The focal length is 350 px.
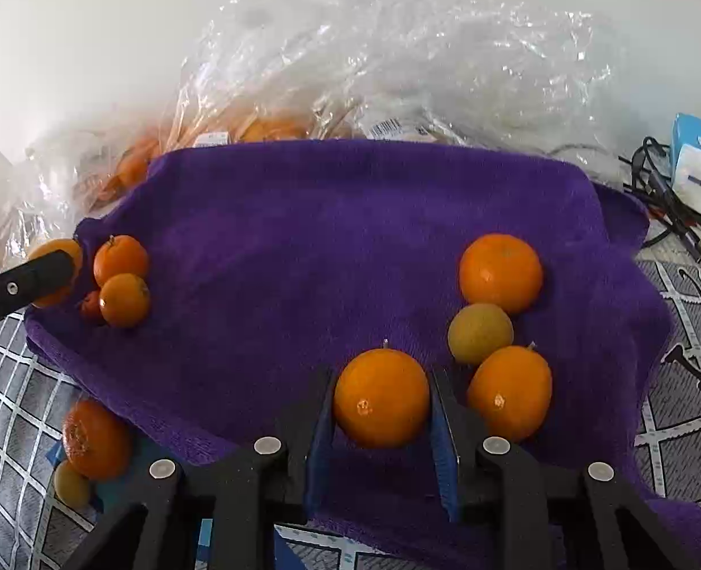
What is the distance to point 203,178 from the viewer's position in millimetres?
267

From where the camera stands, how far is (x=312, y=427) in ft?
0.280

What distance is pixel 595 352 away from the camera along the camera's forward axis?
0.362 ft

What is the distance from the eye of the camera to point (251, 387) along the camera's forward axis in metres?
0.151

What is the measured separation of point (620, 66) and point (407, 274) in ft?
1.135

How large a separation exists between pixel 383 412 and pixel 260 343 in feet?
0.290

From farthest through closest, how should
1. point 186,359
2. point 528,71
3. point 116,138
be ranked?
point 116,138 → point 528,71 → point 186,359

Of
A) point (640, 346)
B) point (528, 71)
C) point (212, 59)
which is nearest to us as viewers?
point (640, 346)

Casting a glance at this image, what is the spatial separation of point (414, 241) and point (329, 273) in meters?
0.051

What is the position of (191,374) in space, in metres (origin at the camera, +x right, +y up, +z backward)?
(-0.080, -0.044, -0.160)

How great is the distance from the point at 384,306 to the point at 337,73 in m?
0.240

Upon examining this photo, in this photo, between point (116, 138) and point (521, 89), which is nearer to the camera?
point (521, 89)

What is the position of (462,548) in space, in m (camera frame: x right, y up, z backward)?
(0.029, -0.074, -0.074)

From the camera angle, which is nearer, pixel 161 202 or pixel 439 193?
pixel 439 193

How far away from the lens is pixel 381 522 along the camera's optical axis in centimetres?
8.2

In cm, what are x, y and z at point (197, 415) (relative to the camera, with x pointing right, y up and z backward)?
(-7.2, -5.9, -14.4)

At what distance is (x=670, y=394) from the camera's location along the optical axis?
4.12 inches

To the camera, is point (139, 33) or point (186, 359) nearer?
point (186, 359)

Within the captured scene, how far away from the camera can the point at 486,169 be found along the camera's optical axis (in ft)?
0.650

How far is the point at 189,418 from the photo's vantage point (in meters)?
0.143

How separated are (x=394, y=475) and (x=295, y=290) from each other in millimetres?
106

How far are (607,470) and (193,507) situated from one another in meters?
0.095

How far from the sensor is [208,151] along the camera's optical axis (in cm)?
26.7
